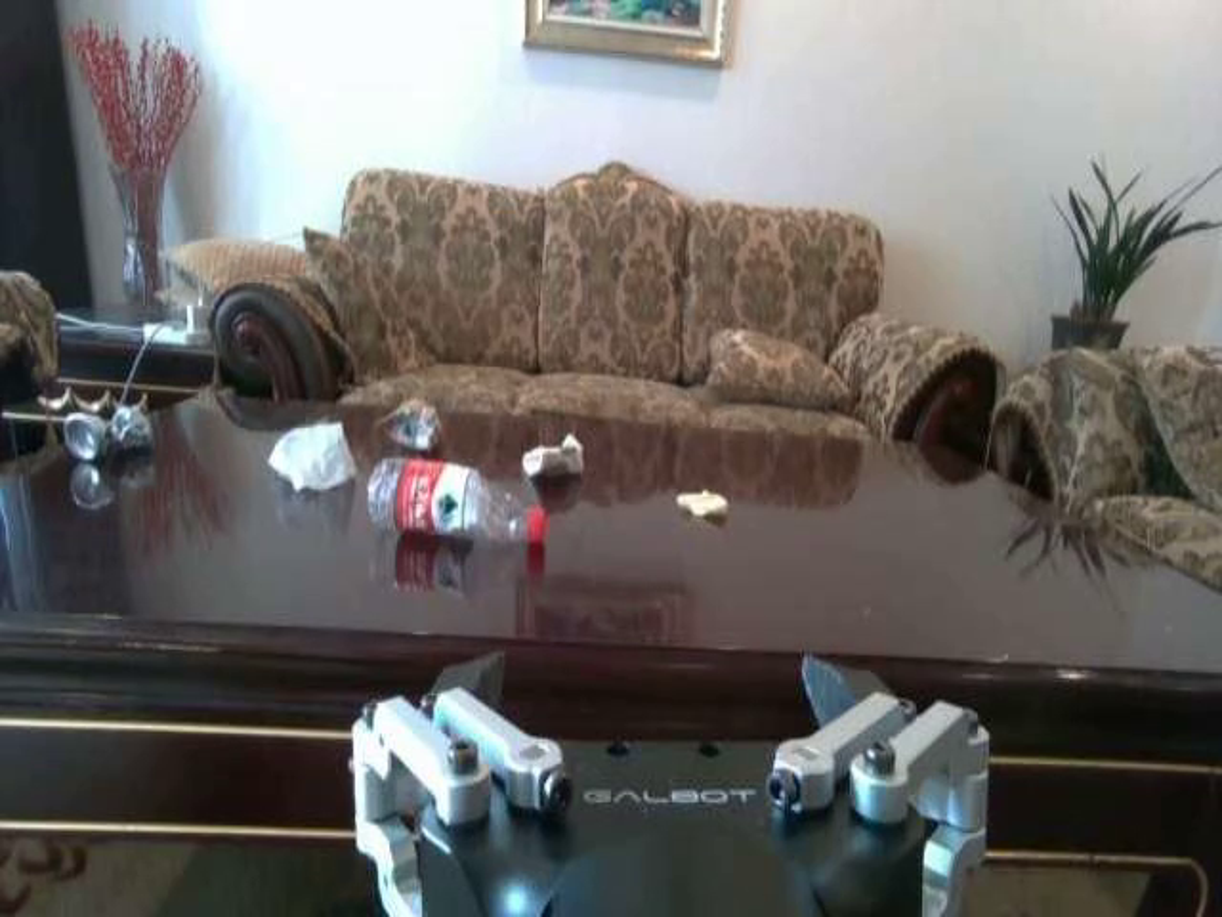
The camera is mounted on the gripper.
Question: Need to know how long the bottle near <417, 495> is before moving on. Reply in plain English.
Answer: About 21.4 cm, I think.

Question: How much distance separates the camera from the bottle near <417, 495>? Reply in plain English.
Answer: It's roughly 75.1 cm from the lens.

